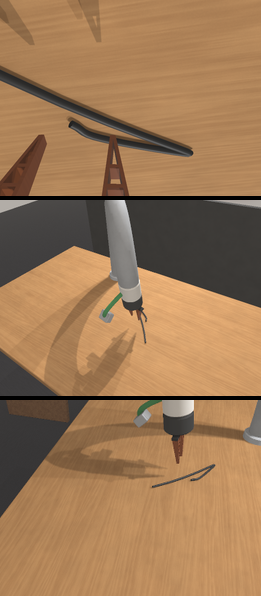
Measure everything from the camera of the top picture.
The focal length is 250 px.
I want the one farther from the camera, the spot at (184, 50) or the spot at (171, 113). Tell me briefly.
Looks like the spot at (171, 113).

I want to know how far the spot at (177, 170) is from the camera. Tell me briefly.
The spot at (177, 170) sits about 24.7 centimeters away.

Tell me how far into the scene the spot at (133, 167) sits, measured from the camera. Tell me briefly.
About 23.9 centimeters.

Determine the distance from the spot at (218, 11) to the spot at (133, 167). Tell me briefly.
16.6 centimeters

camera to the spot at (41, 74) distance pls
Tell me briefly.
It's about 14.9 centimeters away.

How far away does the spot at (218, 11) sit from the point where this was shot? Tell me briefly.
The camera is 12.0 centimeters from the spot at (218, 11).

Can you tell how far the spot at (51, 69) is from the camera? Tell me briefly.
The depth is 14.6 centimeters.

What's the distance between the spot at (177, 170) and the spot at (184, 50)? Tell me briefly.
I'd say 14.9 centimeters.

